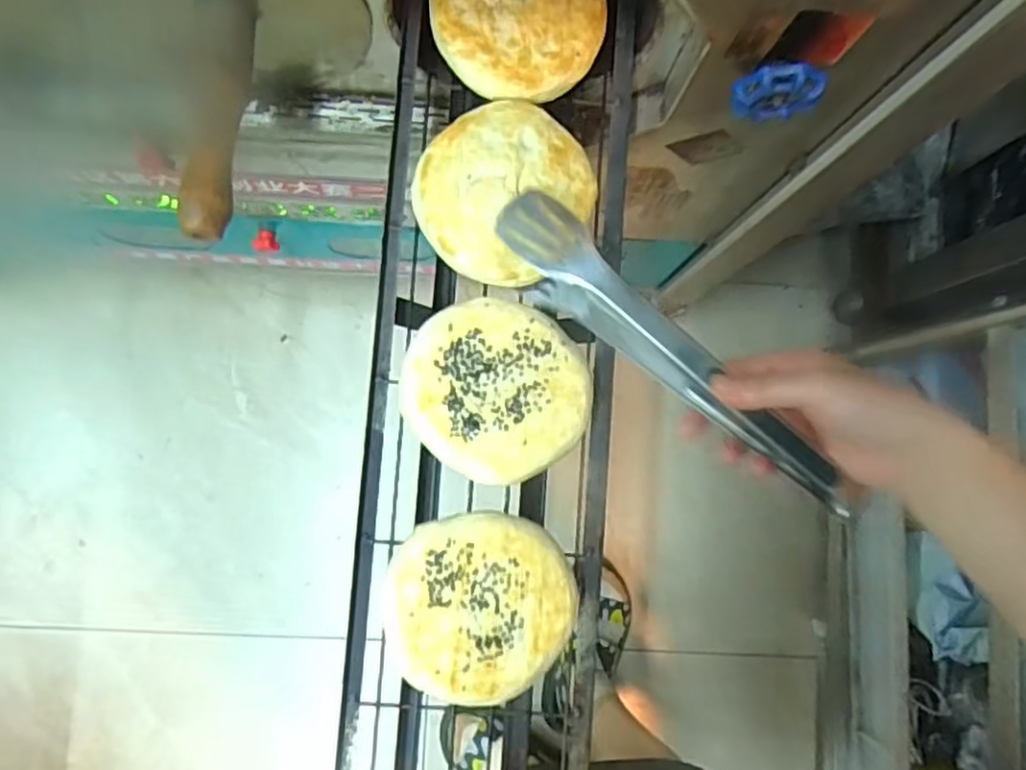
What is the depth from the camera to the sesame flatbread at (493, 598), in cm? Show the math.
Edges: (479, 511), (479, 707)
Physical size across the line of sight: about 12.0 cm
Size in the image = 707 - 511 = 196 px
Focal length: about 710 px
Depth = focal length * physical size / size in the image = 710 * 12.0 / 196 = 43.5 cm
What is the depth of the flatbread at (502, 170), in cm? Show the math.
Edges: (561, 124), (441, 260)
Physical size across the line of sight: about 11.5 cm
Size in the image = sqrt((561 - 441)^2 + (260 - 124)^2) = 181 px
Depth = focal length * physical size / size in the image = 710 * 11.5 / 181 = 45.1 cm
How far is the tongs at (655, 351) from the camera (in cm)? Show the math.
Edges: (513, 198), (844, 518)
Physical size across the line of sight: about 28.7 cm
Size in the image = sqrt((844 - 513)^2 + (518 - 198)^2) = 460 px
Depth = focal length * physical size / size in the image = 710 * 28.7 / 460 = 44.3 cm
